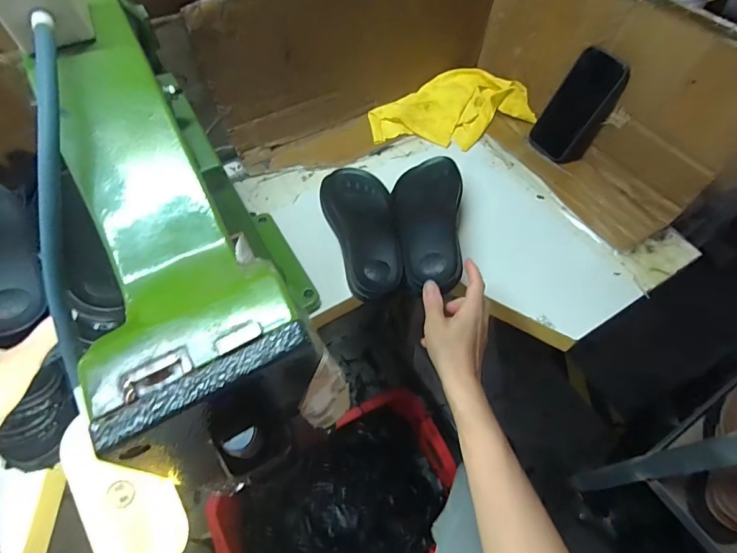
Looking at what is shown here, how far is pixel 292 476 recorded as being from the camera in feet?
3.083

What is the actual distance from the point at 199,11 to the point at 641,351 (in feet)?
5.167

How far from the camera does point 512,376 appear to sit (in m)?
1.298

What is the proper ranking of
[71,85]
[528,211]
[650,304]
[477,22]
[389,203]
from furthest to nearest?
1. [650,304]
2. [477,22]
3. [528,211]
4. [389,203]
5. [71,85]

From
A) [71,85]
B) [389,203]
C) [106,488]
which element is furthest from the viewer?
[389,203]

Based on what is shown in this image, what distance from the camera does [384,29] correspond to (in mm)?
680

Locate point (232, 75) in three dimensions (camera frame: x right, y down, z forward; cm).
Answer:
(-20.8, -30.9, 61.1)

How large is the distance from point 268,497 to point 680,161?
3.372 ft

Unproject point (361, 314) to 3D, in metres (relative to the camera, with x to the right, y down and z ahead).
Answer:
(-0.022, 0.121, 1.307)

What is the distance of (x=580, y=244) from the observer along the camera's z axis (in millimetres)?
623

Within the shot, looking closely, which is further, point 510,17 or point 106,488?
point 510,17

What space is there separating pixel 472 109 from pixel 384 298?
2.284ft

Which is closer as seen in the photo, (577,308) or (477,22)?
(577,308)

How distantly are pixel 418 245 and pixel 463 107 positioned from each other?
38.6 centimetres

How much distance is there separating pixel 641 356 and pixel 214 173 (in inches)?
59.71

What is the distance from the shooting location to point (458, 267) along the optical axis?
19.86 inches

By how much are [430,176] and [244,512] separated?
2.828 ft

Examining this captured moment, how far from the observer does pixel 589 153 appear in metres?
0.695

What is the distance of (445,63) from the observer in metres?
0.800

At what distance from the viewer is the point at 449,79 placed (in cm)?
80.1

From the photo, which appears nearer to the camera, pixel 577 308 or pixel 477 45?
pixel 577 308

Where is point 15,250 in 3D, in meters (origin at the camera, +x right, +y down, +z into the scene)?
(-0.370, -0.027, 0.421)

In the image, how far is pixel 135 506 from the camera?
0.179 m
